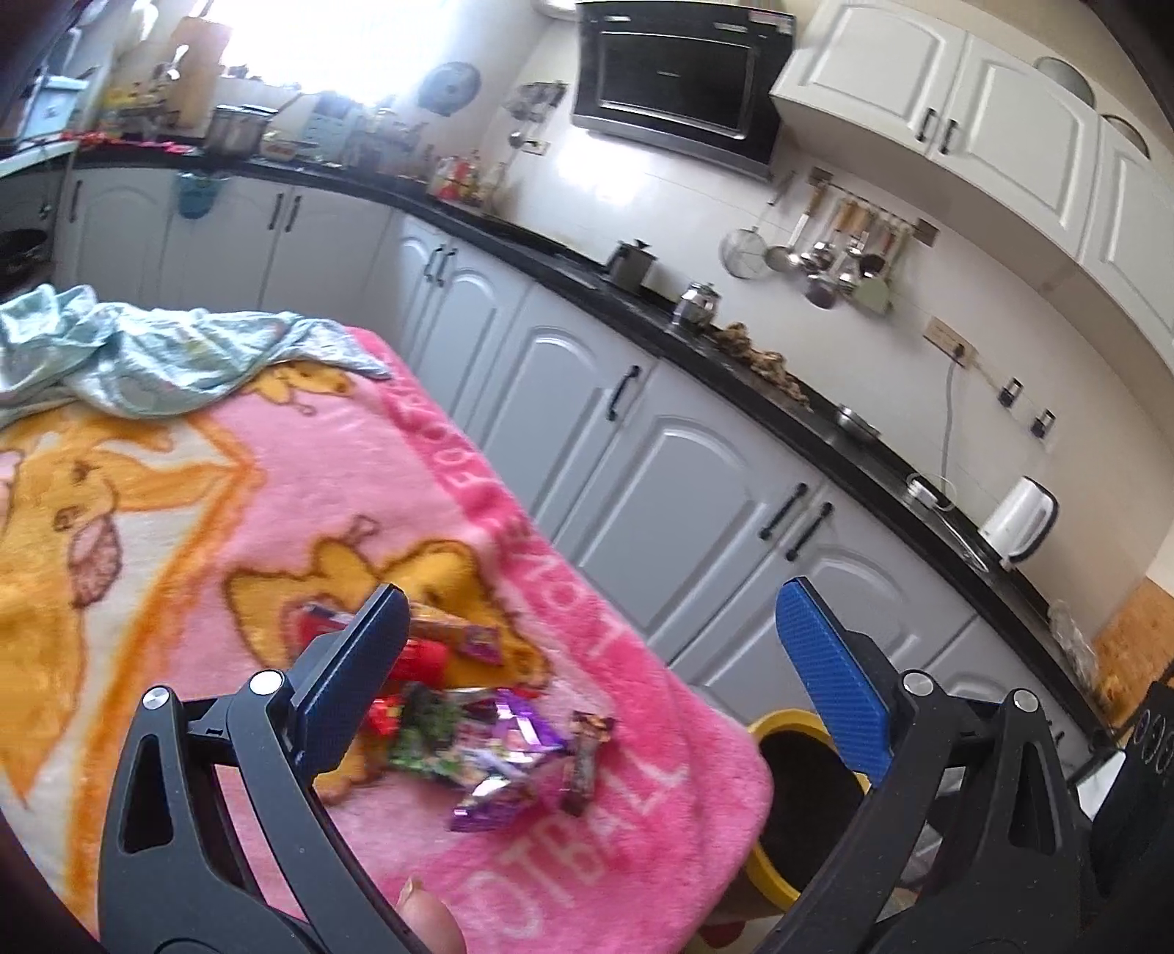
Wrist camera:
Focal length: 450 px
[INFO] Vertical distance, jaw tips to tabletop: 17.3 centimetres
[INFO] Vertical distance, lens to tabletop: 25.6 centimetres
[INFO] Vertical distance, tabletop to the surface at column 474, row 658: 0.0 centimetres
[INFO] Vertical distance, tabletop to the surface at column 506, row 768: 3.8 centimetres
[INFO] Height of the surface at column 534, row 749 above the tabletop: 4.4 centimetres
